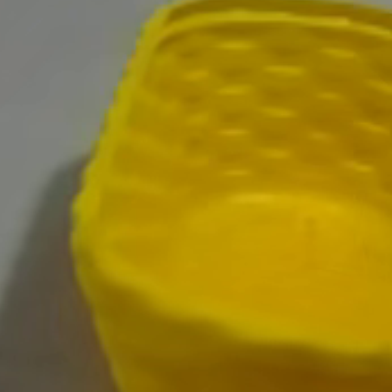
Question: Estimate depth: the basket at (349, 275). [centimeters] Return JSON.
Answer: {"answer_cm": 42.7}

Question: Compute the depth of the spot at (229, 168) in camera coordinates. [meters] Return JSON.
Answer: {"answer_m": 0.451}

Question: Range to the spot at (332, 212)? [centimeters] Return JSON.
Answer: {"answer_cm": 46.2}

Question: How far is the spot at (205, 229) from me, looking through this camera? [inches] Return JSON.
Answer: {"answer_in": 17.3}

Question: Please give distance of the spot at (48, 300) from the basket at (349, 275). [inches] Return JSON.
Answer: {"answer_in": 5.8}

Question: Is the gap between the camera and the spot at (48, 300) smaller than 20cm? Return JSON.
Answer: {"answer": false}

